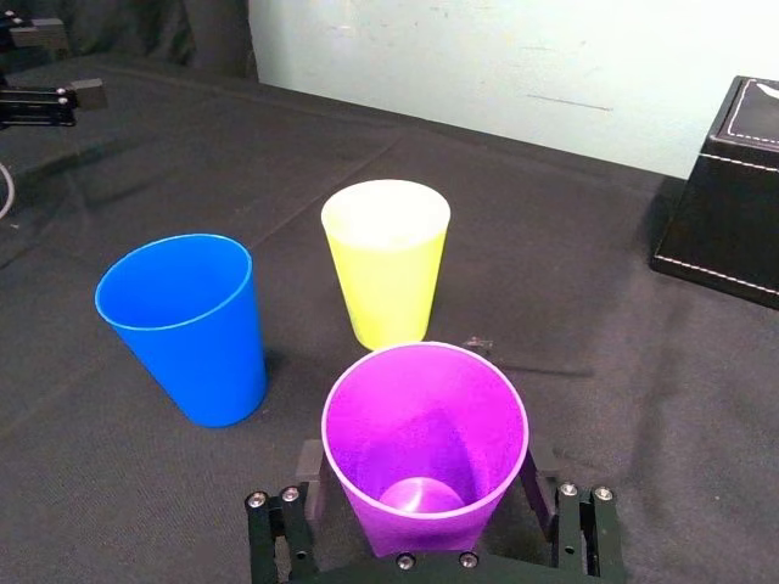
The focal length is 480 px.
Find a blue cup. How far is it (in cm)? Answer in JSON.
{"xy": [181, 326], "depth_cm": 18.1}
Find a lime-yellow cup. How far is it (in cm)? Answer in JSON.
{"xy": [385, 262], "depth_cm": 22.0}
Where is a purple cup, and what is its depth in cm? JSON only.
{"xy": [422, 443], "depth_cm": 19.0}
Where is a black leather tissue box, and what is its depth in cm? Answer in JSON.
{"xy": [730, 195], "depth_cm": 27.5}
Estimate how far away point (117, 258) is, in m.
0.351
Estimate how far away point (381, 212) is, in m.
0.263
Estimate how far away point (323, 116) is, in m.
0.541
